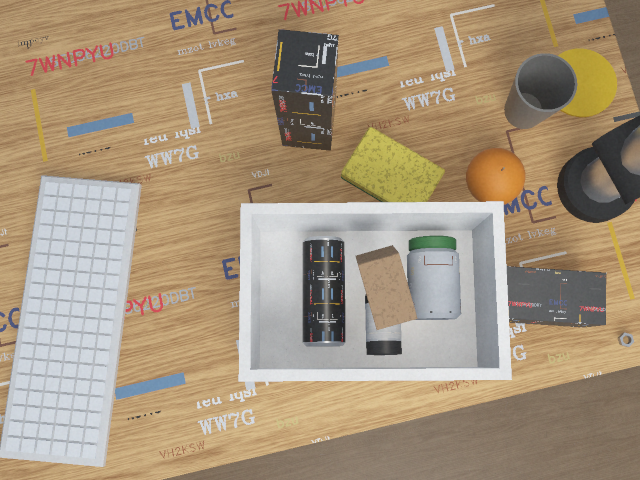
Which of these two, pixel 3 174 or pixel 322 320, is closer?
pixel 322 320

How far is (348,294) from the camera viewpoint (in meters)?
0.922

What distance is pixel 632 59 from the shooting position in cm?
196.4

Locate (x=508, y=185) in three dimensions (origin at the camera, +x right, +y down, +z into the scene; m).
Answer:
(0.231, -0.067, 0.882)

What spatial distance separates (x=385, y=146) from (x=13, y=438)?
590 millimetres

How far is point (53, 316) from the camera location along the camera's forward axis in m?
0.906

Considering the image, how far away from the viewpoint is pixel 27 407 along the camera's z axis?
0.888 meters

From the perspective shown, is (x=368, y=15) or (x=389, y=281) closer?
(x=389, y=281)

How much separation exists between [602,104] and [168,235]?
23.69 inches

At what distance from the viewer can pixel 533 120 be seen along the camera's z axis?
2.972 feet

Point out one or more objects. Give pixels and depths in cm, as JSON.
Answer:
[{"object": "jar", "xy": [434, 277], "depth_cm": 86.0}]

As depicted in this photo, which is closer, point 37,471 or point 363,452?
point 37,471

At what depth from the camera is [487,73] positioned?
972 millimetres

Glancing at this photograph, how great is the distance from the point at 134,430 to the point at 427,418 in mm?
1066

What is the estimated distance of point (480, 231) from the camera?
2.897ft

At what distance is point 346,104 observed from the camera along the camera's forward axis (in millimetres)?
966

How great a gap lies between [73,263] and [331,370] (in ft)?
1.208

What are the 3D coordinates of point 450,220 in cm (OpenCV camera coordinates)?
(15.7, -2.3, 86.5)
